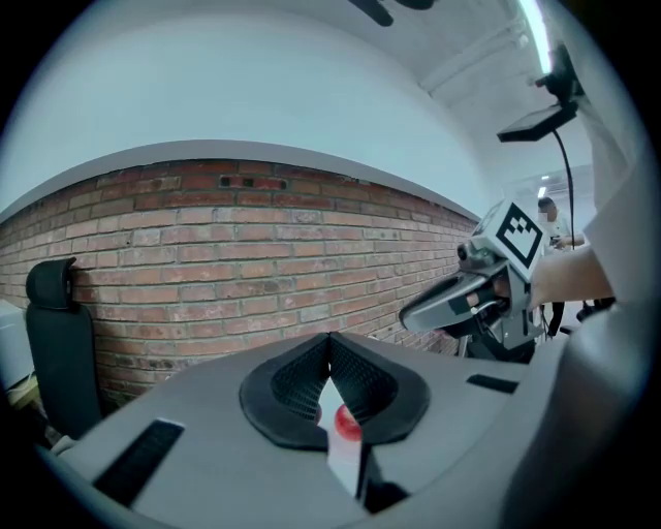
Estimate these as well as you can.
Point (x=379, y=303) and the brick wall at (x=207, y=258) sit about 70 centimeters from each other.
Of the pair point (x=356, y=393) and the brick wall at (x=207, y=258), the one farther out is the brick wall at (x=207, y=258).
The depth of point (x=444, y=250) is 100 centimeters.
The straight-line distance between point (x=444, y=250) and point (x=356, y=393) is 127 centimeters.
